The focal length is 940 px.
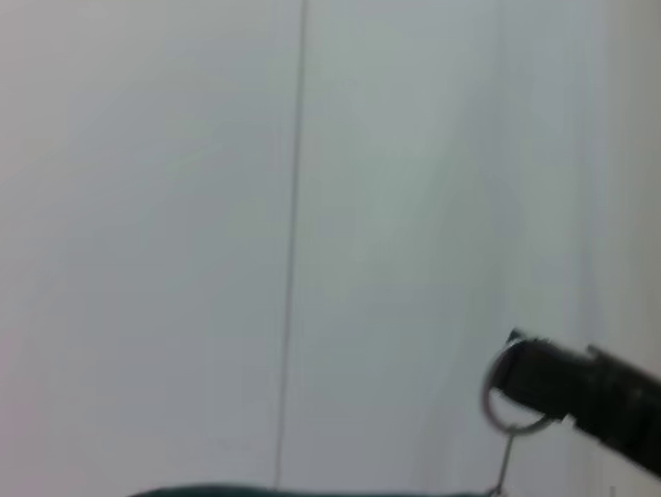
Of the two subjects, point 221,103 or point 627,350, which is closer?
point 221,103

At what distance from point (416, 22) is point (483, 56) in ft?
0.450

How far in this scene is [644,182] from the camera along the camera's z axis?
54.65 inches

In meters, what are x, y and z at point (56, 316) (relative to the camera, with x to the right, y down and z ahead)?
(-0.144, 0.035, 0.507)

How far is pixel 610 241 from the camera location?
1.239m

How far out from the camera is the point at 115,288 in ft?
1.770

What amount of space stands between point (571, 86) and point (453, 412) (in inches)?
19.51

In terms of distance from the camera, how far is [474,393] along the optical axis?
893 mm

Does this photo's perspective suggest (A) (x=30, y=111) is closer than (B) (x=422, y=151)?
Yes

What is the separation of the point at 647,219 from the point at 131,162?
1023 millimetres

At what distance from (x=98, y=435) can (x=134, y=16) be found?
0.242 meters

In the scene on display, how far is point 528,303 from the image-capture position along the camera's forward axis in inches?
39.67

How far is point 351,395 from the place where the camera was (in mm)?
729

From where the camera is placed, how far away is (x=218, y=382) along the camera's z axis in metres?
0.606

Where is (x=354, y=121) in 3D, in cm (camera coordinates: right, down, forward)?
(1.9, -10.1, 75.0)

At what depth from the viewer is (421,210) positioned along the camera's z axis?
82.8 cm

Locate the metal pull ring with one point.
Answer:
(501, 410)

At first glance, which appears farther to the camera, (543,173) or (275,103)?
(543,173)
